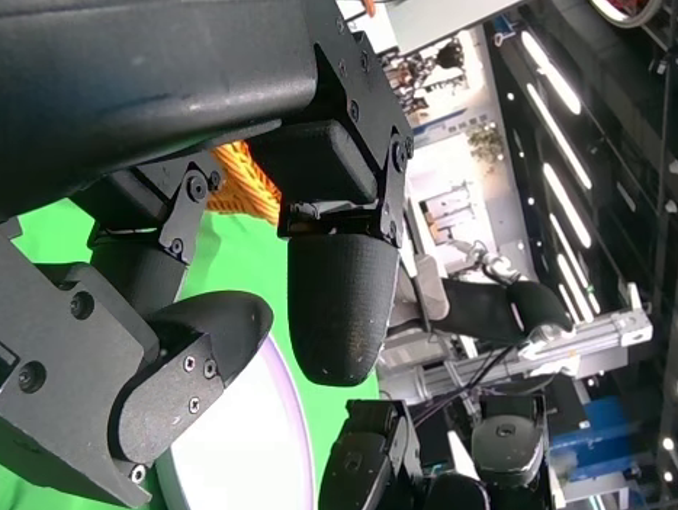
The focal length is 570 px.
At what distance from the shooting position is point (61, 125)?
55 millimetres

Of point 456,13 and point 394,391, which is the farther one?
point 394,391

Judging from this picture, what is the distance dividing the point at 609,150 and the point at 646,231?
891mm

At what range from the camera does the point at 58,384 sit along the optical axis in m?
0.080

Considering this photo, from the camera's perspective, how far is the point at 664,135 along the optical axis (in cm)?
455.9

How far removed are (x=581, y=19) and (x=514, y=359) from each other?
3.735 meters

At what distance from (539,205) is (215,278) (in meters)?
5.754

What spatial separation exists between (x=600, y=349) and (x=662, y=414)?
3684mm

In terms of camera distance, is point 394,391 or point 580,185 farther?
point 580,185

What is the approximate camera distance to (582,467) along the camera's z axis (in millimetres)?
5447

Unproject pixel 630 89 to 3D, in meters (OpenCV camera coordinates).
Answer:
(2.437, -1.384, 4.741)

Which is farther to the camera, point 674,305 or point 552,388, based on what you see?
point 674,305

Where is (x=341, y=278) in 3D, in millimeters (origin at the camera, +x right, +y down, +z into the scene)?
(1, 5, 124)

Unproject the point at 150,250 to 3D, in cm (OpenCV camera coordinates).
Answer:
(-4.4, -0.1, 13.3)

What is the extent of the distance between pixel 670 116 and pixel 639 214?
1.230 meters

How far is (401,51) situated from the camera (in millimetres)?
1341

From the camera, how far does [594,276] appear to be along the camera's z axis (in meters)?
5.900

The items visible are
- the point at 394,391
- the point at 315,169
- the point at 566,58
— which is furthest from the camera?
the point at 566,58

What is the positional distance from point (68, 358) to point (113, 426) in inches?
0.56

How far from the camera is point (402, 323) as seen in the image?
203.3cm

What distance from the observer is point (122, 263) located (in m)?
0.130

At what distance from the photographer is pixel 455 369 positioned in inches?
108.03

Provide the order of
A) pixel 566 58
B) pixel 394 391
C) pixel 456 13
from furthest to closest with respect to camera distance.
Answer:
pixel 566 58 → pixel 394 391 → pixel 456 13
